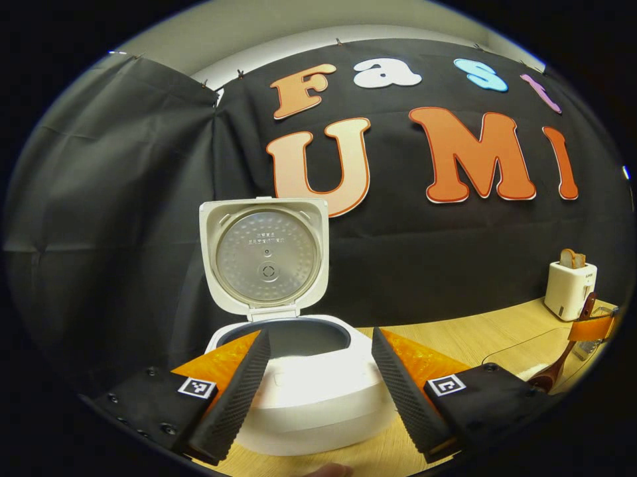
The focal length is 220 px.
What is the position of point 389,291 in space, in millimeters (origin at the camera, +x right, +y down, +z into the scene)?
(192, 164, 537)

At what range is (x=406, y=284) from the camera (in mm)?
521

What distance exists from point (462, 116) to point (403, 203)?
0.363 meters

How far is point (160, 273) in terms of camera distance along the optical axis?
0.509m

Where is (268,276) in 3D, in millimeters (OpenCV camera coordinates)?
(-96, 82, 390)

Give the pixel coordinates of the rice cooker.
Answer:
(298, 378)

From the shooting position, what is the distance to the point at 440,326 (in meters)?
0.487

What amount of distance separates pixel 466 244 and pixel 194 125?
1126 mm

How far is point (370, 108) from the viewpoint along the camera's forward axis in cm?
49.3

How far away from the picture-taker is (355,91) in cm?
52.1

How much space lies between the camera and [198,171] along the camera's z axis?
0.693 m

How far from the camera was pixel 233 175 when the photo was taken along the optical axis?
74.8cm

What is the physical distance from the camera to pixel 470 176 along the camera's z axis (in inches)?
15.86

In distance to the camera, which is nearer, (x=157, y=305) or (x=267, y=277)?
(x=267, y=277)

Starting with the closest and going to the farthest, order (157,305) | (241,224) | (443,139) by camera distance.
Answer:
(241,224) → (443,139) → (157,305)

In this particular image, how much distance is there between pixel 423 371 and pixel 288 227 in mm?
341

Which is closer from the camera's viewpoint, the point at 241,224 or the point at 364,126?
the point at 241,224

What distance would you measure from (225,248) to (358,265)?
33.7 cm
